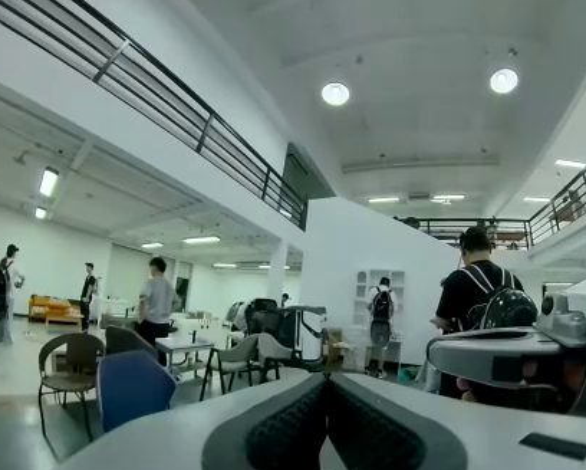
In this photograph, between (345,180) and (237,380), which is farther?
(345,180)

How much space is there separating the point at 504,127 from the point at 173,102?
7998 millimetres

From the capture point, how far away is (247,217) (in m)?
3.848

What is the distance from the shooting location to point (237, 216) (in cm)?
374.0

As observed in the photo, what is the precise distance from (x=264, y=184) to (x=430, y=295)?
13.600 ft

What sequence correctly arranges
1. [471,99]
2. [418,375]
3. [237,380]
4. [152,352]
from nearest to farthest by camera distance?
[152,352] < [418,375] < [237,380] < [471,99]

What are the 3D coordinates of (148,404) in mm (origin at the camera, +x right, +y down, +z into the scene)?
(-814, 859, 868)

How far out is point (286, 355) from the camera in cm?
226.9

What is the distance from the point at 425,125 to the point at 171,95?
6.392 metres

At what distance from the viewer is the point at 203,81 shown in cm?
333.0

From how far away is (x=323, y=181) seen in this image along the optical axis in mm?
7374

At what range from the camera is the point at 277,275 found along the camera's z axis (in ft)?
14.862

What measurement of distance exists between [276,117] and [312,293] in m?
4.303

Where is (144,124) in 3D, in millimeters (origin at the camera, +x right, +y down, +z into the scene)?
(-1708, -1293, 2230)

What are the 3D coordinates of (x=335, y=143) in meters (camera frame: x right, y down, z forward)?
(1.375, -3.175, 7.225)

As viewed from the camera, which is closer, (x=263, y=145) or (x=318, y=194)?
(x=263, y=145)

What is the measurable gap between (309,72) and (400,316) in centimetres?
606.1

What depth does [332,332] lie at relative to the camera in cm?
426.9

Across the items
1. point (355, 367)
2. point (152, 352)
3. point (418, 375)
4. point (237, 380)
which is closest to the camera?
point (152, 352)

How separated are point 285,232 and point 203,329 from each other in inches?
162.43

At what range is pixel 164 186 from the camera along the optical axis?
337.0 cm

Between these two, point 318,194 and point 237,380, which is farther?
point 318,194

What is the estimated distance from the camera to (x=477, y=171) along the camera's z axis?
6.473m
